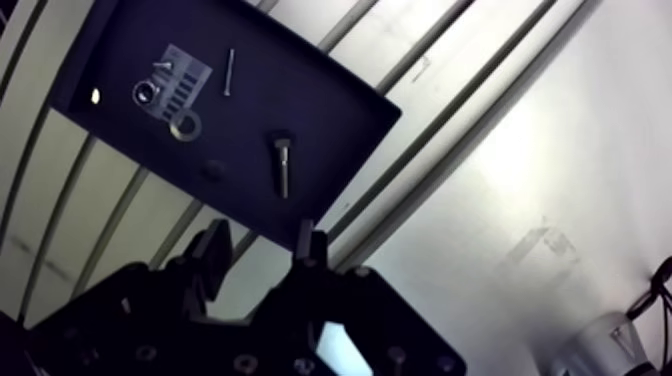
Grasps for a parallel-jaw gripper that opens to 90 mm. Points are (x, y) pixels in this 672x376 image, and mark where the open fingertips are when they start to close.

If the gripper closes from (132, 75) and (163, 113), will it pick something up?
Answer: Yes

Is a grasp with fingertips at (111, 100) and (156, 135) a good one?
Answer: No

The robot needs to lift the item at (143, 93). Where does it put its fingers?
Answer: [[141, 65], [160, 117]]

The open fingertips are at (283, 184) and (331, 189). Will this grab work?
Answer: No

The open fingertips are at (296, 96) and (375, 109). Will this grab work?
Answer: No

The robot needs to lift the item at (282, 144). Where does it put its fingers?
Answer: [[244, 170], [328, 135]]

